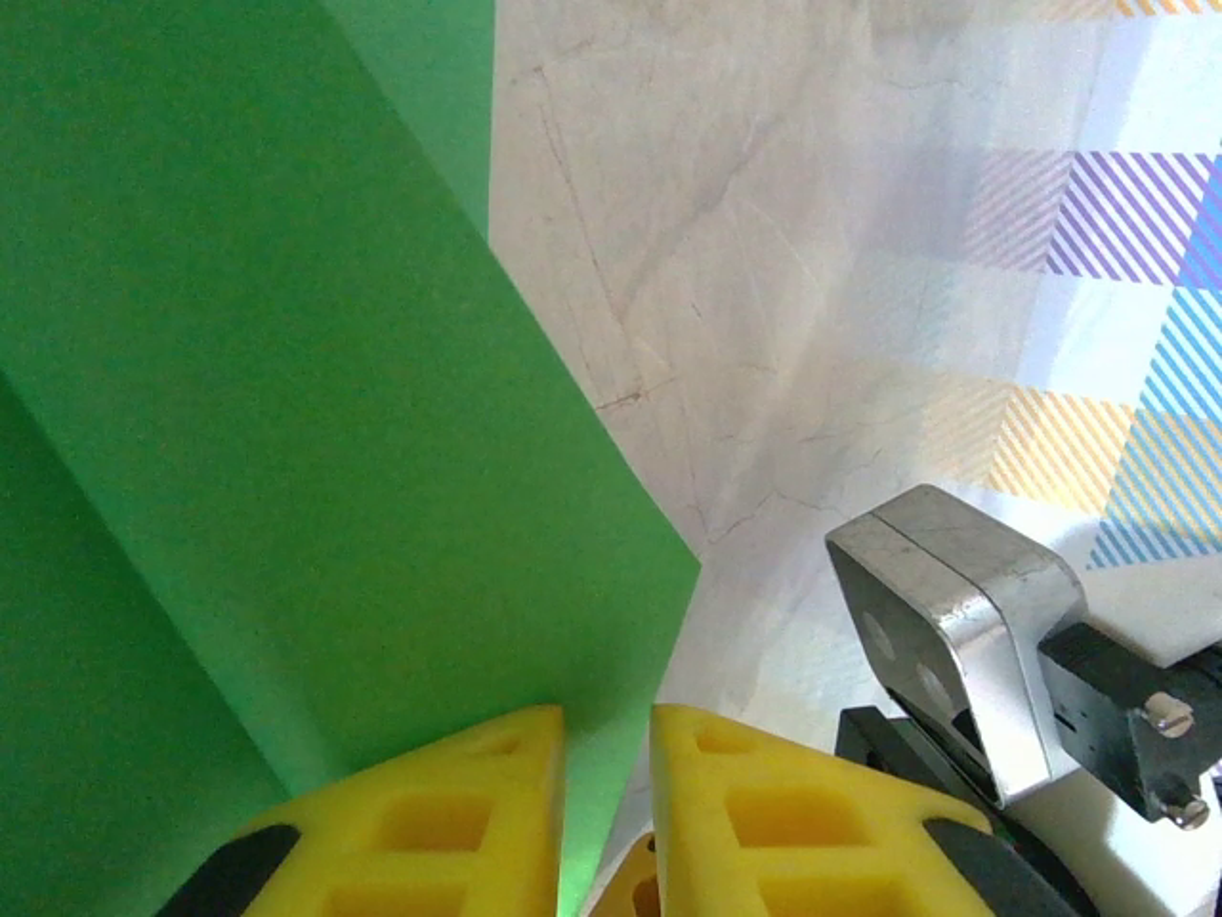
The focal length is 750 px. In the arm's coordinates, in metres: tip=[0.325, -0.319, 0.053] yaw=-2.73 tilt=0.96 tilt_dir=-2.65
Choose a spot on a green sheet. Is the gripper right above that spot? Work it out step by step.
Green sheet: at (281, 363)
Where the gripper would land: (566, 724)
Gap right in the picture: about -0.023 m
Gap up in the picture: about 0.050 m
Picture right, in the arm's axes = (cos(yaw), sin(yaw)) = (cos(-2.73), sin(-2.73)) = (-0.916, -0.400)
Picture up, in the arm's axes = (-sin(yaw), cos(yaw)) = (0.400, -0.916)
Move = gap right * picture right + gap up * picture up = -0.023 * (-0.916, -0.400) + 0.050 * (0.400, -0.916) = (0.041, -0.037) m
New position = tip + move = (0.325, -0.319) + (0.041, -0.037) = (0.366, -0.356) m
Distance to move = sqrt(0.041^2 + (-0.037)^2) = 0.055 m
Lined up (within 0.02 m)? 0.055 >= 0.02, so no
